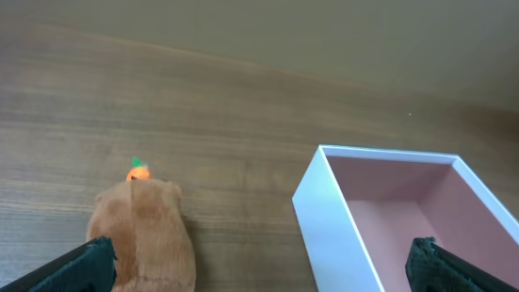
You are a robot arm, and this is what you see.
Input: If you cut the picture in two and binned the half without the brown plush toy, which half, left or right, did you bin?
Output: right
Input: If you stood in front of the camera looking at it, would the brown plush toy be on your right?
Output: yes
Input: Would you need to subtract from the box at pixel 380,197's x-coordinate to reach the centre's x?
Output: yes
